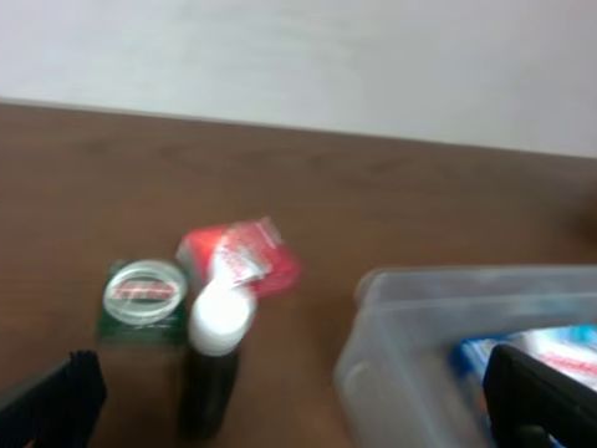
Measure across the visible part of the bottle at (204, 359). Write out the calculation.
Real size ≈ 2.9 cm
Opposite edges: (186, 355), (237, 368)
Size in the image = √((237 − 186)² + (368 − 355)²) = 53 px
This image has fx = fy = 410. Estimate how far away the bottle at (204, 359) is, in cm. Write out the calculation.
Distance = focal length × real size ÷ size in the image = 410 × 2.9 ÷ 53 = 22.4 cm
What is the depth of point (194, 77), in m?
0.543
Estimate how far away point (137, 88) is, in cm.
53.3
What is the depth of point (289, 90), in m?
0.589
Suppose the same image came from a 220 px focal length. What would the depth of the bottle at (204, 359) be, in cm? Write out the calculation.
Distance = focal length × real size ÷ size in the image = 220 × 2.9 ÷ 53 = 12.0 cm
